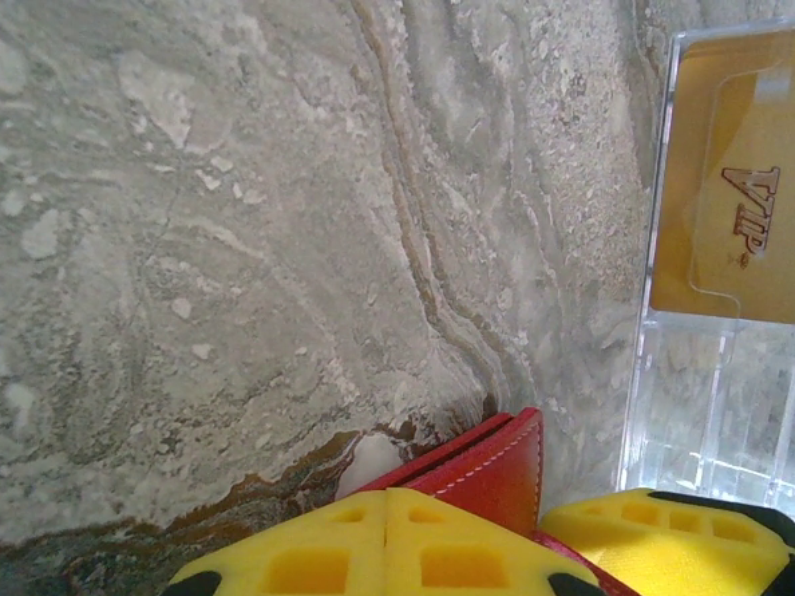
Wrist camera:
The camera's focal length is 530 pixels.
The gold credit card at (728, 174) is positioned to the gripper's right.
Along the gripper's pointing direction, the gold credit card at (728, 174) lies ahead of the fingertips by 10.9 centimetres.
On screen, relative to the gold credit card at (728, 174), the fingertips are lower.
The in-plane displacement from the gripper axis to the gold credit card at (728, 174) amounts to 11.5 centimetres to the right and 4.1 centimetres up.
